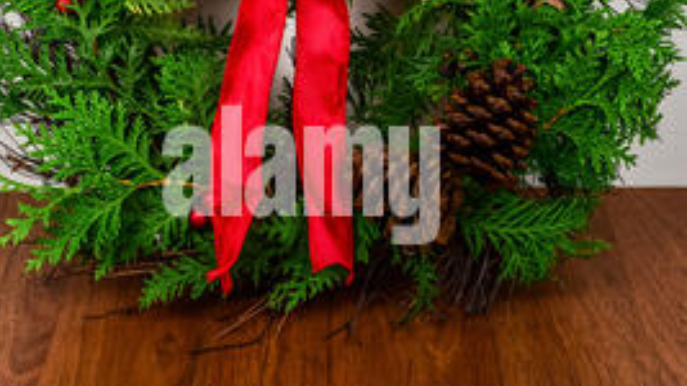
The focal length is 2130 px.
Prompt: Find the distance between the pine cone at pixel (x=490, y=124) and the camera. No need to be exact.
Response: 1.3 metres

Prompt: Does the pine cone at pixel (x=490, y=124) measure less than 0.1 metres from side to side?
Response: Yes

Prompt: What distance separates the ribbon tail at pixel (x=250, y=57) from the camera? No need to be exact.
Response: 1.4 metres

